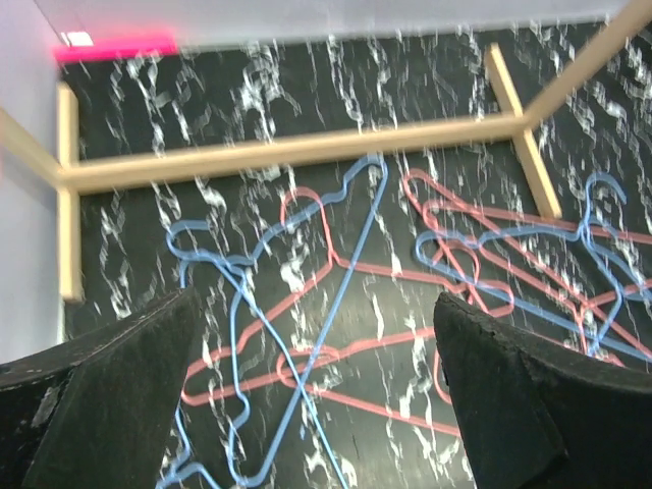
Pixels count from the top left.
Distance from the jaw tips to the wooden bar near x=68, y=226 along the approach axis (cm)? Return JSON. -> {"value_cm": 22.0}
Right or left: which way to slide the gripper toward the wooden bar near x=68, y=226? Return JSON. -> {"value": "left"}
